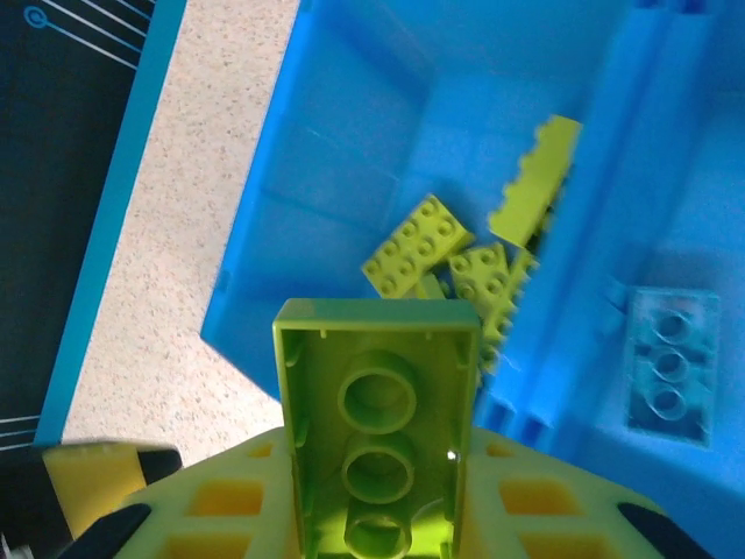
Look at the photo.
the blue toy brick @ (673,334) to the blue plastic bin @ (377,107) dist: 18.8 centimeters
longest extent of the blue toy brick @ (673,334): 6.2 centimeters
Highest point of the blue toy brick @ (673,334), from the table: 2.7 centimeters
